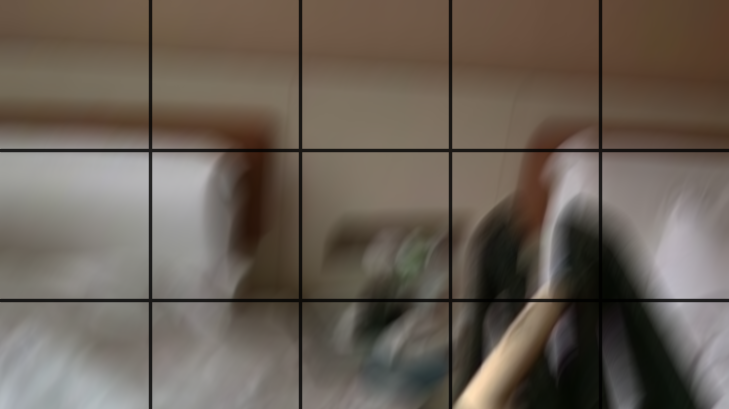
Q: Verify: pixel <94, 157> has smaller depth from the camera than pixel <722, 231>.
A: Yep
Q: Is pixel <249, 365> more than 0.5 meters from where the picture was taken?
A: Yep
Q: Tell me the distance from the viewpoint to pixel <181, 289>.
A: Close to 1.4 meters.
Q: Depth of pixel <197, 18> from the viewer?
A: Around 1.6 meters.
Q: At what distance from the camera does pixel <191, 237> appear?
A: Around 1.5 meters.
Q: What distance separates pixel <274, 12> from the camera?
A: 1.6 meters.
